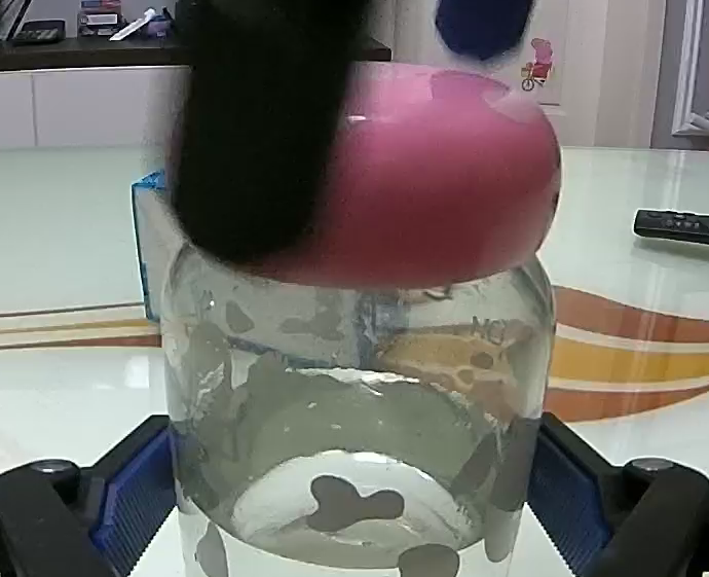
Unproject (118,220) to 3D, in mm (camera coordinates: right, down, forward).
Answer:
(-138, -39, 432)

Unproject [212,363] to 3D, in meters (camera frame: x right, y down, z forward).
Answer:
(-0.020, 0.011, 0.108)

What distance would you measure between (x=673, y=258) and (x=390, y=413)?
0.333 metres

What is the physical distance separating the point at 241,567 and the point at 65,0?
1.992 meters

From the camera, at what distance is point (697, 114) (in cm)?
254.8

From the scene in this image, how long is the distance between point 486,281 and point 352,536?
4.2 centimetres

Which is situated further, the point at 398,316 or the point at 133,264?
the point at 133,264

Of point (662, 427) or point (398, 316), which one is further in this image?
point (662, 427)

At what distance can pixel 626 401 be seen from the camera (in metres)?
0.244

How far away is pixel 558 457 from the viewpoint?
11.5 cm

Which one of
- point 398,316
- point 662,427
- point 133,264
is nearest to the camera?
point 398,316

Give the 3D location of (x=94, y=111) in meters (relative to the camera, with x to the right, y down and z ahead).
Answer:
(-0.569, -0.382, 1.574)

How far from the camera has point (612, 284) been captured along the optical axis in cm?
34.8

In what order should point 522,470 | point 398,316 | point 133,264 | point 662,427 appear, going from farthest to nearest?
point 133,264 > point 662,427 > point 522,470 > point 398,316

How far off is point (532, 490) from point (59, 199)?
1.395 ft

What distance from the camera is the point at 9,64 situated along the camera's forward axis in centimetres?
150.4

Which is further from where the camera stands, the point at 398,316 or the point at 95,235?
the point at 95,235

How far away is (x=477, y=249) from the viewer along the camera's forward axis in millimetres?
94

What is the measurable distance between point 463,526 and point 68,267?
0.965 ft

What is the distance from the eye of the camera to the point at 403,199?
86 millimetres

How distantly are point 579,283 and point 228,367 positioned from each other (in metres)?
0.267

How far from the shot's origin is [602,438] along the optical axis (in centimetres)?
22.4

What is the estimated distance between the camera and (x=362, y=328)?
3.86 inches
